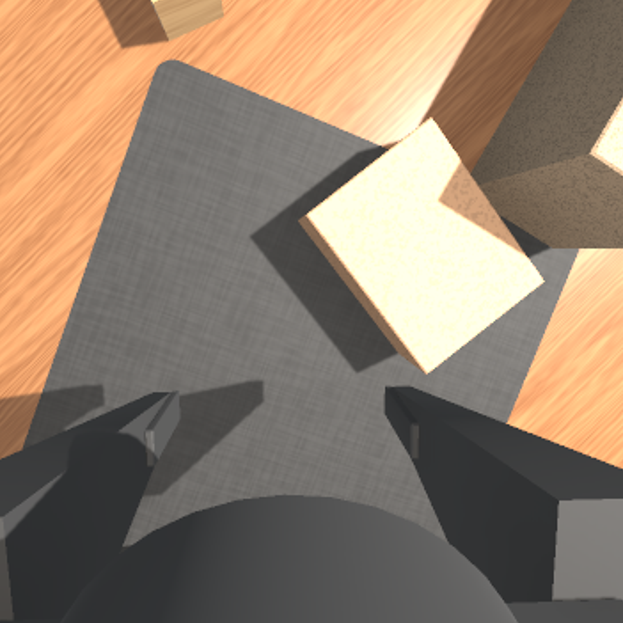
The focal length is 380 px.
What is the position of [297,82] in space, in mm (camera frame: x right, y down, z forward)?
(-9, -118, 186)

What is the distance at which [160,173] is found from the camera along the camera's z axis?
7.22 inches

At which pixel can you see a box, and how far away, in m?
[421, 247], 0.172 m

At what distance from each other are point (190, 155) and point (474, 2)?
16.8cm

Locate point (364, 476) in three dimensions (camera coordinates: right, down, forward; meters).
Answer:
(0.028, 0.092, 0.227)

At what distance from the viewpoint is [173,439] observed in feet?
0.681

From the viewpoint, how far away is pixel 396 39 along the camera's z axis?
0.190 metres

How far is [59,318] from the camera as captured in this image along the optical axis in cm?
18.9

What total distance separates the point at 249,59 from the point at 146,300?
0.134m

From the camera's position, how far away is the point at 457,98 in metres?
0.199

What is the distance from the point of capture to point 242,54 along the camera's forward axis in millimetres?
180

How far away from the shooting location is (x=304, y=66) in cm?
18.5

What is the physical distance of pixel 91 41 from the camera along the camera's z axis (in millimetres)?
169
